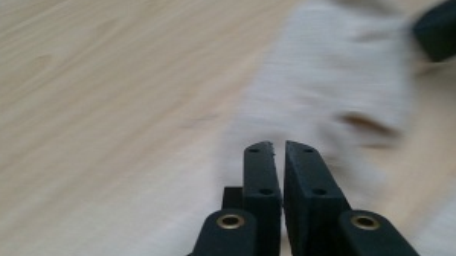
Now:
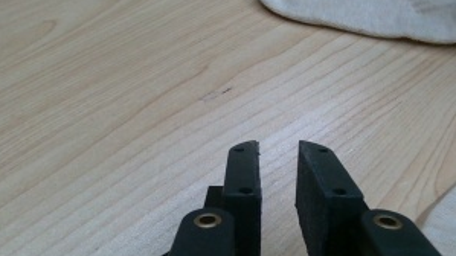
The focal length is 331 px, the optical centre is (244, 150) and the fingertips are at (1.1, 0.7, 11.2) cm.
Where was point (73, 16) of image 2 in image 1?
[66, 49]
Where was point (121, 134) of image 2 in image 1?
[112, 168]
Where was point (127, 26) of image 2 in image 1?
[116, 57]
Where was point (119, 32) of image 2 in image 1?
[109, 63]
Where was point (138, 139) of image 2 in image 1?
[128, 171]
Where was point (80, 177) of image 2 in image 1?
[72, 211]
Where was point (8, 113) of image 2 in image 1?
[5, 152]
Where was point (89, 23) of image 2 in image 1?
[80, 56]
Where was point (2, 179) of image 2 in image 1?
[1, 217]
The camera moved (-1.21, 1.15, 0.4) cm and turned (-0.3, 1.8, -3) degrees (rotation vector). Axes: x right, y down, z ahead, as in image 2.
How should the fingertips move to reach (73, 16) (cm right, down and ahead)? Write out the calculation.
In image 1: (66, 49)
Lens distortion: small
With the camera's turn undone = (66, 49) rotated by (0.3, -1.8, 3) degrees = (58, 36)
Shift in y = 36 - 16 = 20 px
Pixels from centre = 36 - 150 = -114 px
Depth = (focal length × move down - pixels from centre × move ahead) / shift = (331 × 1.15 - (-114) × 0.4) / 20 = (380.65 - (-45.6)) / 20 = 426.25 / 20 = 21.3 cm
Right of the camera = (x - centre x) × depth / focal length = (73 - 244) × 21.3 / 331 = -11.0 cm
Down from the camera = (y - centre y) × depth / focal length = (16 - 150) × 21.3 / 331 = -8.6 cm
Offset = (right, down, depth) - fingertips = (-11.0, -8.6, 21.3) - (1.1, 0.7, 11.2) = (-12.1, -9.3, 10.1) cm
Would closing now pinch that exact spot? no
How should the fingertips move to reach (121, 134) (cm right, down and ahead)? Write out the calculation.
In image 1: (112, 168)
Lens distortion: small
With the camera's turn undone = (112, 168) rotated by (0.3, -1.8, 3) degrees = (99, 159)
Shift in y = 159 - 134 = 25 px
Pixels from centre = 159 - 150 = 9 px
Depth = (focal length × move down - pixels from centre × move ahead) / shift = (331 × 1.15 - 9 × 0.4) / 25 = (380.65 - 3.6) / 25 = 377.05 / 25 = 15.1 cm
Right of the camera = (x - centre x) × depth / focal length = (121 - 244) × 15.1 / 331 = -5.6 cm
Down from the camera = (y - centre y) × depth / focal length = (134 - 150) × 15.1 / 331 = -0.7 cm
Offset = (right, down, depth) - fingertips = (-5.6, -0.7, 15.1) - (1.1, 0.7, 11.2) = (-6.7, -1.4, 3.9) cm
Would closing now pinch that exact spot? no
